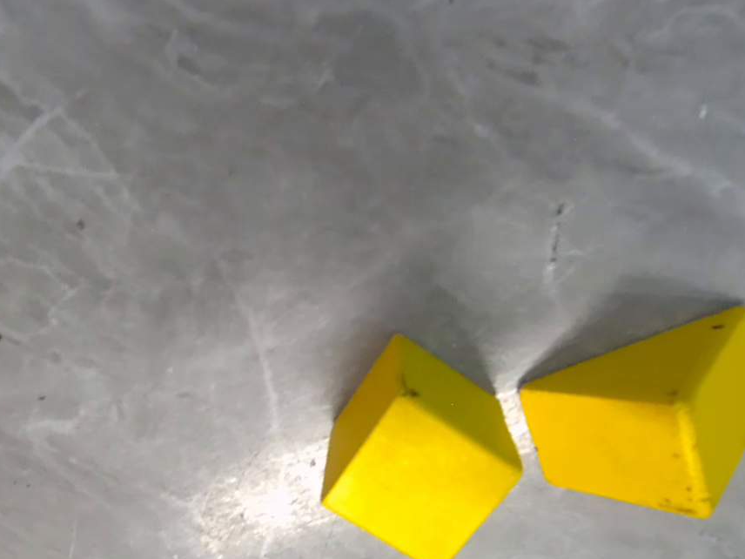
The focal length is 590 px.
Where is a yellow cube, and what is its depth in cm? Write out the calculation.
Pixel: (423, 459)
Opposite edges: (372, 533), (472, 382)
Span in pixels = √((472 − 372)² + (533 − 382)²) = 181 px
Actual span ≈ 3.8 cm
Distance from the camera = focal length × actual span / span in pixels = 590 × 3.8 / 181 = 12.4 cm
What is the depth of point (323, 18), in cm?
11.4
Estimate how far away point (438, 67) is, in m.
0.12
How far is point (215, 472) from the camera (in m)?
0.15
